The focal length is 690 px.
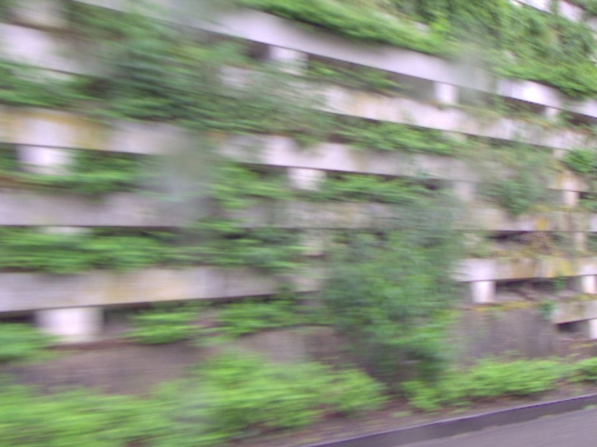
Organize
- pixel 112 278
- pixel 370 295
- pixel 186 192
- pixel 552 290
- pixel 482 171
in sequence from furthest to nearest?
1. pixel 552 290
2. pixel 482 171
3. pixel 370 295
4. pixel 186 192
5. pixel 112 278

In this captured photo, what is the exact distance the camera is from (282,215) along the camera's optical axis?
624 cm

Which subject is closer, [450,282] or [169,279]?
[169,279]

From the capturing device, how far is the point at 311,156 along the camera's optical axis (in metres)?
6.89

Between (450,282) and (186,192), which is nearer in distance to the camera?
(186,192)

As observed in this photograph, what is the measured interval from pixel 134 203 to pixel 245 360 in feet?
4.89

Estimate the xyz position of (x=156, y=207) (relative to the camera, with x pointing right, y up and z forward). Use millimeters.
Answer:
(-1133, 115, 5697)

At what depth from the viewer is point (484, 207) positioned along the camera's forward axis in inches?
321

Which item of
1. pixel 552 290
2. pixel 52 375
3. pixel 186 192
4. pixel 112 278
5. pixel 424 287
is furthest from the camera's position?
pixel 552 290

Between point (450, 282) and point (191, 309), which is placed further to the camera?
point (450, 282)

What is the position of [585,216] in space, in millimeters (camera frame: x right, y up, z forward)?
(3972, 97, 9349)

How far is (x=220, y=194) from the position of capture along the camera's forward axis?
5.93 m

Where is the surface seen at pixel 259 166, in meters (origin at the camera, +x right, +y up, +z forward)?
(-0.36, 0.51, 6.67)

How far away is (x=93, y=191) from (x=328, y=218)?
228cm

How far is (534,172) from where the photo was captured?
8.44 m

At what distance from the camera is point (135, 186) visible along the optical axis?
222 inches

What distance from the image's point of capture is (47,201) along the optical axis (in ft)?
17.2

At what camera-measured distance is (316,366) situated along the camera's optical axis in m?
5.74

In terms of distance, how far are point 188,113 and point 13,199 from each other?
1.65m

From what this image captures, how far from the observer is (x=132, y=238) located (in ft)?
18.6

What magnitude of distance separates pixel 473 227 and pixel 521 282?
4.39 feet

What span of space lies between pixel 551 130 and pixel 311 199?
4686 millimetres

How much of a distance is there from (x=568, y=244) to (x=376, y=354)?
4.48 m
